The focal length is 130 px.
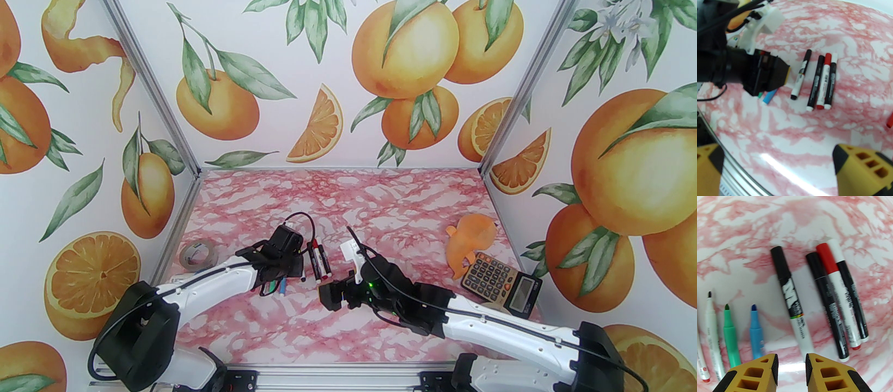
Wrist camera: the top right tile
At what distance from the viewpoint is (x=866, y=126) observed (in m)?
0.227

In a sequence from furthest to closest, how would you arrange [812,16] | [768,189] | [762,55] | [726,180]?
1. [812,16]
2. [726,180]
3. [768,189]
4. [762,55]

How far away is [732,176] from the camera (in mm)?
267

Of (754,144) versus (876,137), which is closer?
(876,137)

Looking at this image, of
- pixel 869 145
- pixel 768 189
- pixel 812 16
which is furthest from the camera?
pixel 812 16

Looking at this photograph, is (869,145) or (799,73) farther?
(799,73)

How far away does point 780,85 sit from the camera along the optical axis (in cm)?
22.3

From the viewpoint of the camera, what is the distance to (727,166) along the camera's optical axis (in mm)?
282

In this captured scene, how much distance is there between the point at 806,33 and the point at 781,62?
9.35 inches

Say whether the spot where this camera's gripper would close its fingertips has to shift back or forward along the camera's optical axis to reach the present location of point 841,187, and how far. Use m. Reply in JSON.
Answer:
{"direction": "back", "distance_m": 0.018}

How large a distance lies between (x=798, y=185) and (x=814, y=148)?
0.092 m

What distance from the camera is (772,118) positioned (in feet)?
0.985

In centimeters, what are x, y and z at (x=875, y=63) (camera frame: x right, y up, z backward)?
(21.1, 8.5, -26.6)

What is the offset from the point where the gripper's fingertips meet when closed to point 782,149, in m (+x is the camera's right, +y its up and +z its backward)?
(-0.015, -0.069, -0.173)

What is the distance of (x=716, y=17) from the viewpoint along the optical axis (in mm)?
79

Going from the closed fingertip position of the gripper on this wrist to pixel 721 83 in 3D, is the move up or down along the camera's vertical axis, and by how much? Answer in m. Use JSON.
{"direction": "up", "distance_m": 0.065}

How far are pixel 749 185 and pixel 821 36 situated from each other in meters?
0.458

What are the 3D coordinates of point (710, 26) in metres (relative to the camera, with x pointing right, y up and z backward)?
(-0.072, 0.064, -0.079)

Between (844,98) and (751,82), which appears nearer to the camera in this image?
(751,82)

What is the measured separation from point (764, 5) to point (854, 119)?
27.1cm

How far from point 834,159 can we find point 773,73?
151 mm

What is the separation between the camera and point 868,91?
25.1 centimetres

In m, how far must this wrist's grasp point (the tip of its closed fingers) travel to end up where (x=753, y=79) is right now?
0.121

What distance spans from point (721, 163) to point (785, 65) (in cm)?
17.4

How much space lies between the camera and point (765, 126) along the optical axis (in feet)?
0.977

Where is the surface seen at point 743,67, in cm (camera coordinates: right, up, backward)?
(-7.2, 4.3, -16.7)

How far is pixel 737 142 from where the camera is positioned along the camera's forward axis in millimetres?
302
